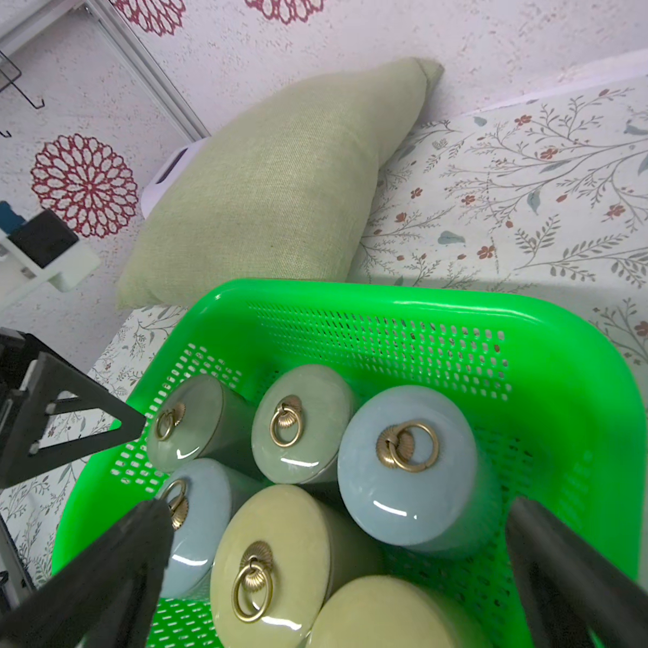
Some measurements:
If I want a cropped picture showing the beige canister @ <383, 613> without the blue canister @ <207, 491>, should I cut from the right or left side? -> Left
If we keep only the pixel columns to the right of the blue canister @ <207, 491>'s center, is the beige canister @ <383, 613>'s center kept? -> Yes
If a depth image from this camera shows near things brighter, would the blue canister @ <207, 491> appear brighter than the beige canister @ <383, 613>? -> No
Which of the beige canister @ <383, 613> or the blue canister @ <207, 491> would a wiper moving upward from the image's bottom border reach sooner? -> The beige canister
